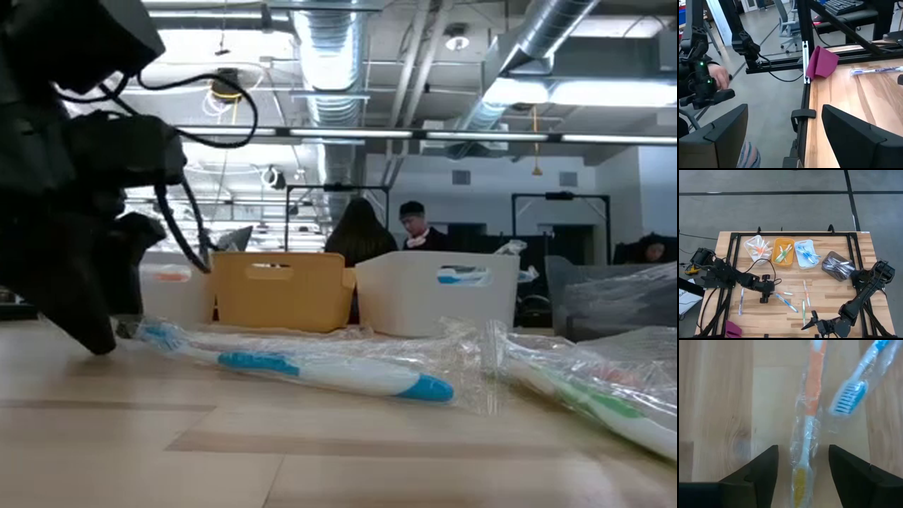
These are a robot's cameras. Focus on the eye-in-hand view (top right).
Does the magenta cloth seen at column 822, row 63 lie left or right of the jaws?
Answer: Right
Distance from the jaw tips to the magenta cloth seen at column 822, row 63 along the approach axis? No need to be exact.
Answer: 39cm
